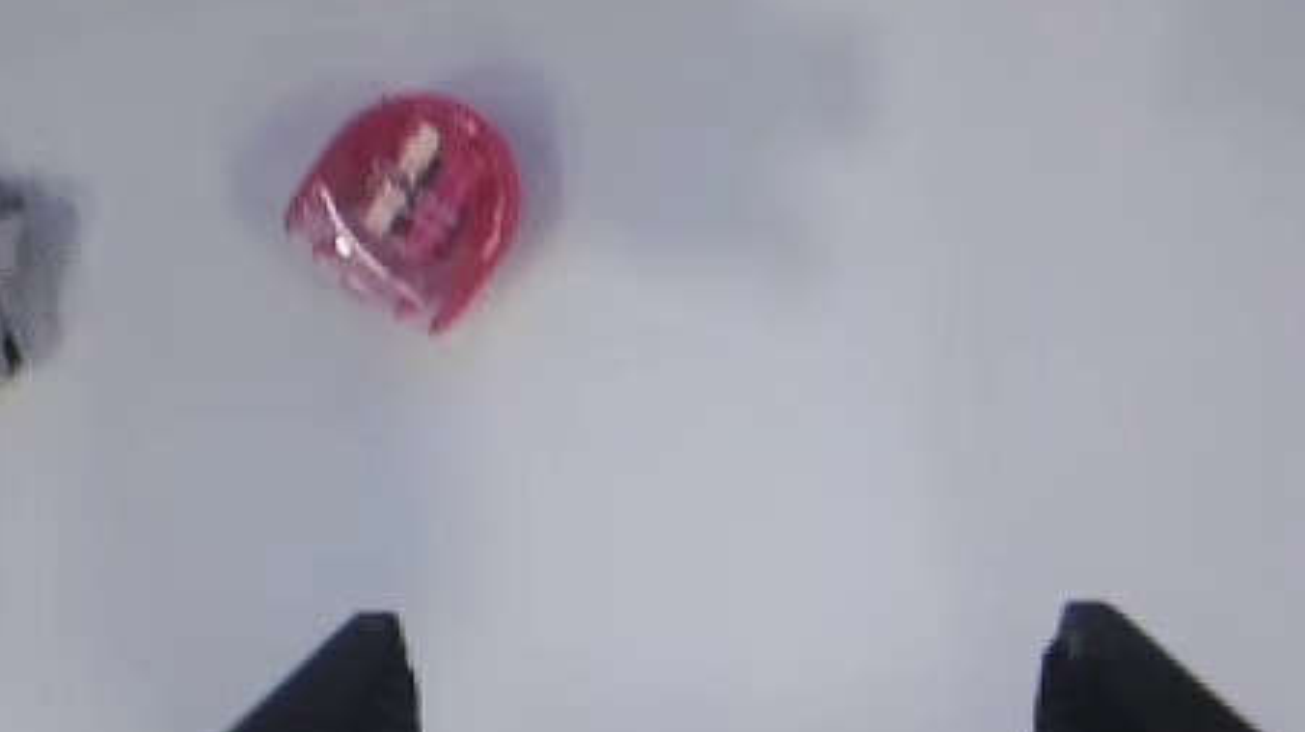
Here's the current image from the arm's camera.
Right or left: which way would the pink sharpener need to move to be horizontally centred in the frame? right
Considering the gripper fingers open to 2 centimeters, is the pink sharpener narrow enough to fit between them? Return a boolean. false
